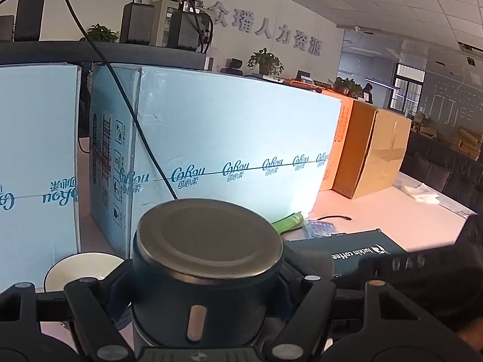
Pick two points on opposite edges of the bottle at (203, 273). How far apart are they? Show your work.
True span: about 5.4 cm
Edge pixels: (132, 271), (278, 276)
Span in the image = sqrt((278 - 132)^2 + (276 - 271)^2) = 146 px
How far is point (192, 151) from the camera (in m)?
0.379
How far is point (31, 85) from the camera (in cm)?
23.7
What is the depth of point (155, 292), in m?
0.099
